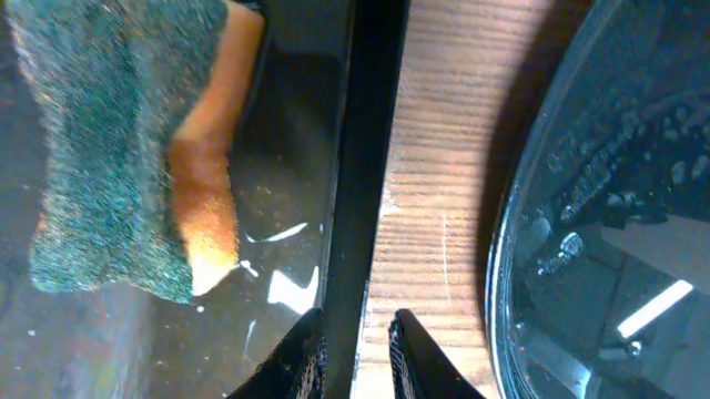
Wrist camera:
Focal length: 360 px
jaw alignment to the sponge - Left: 65 mm, up: 61 mm.
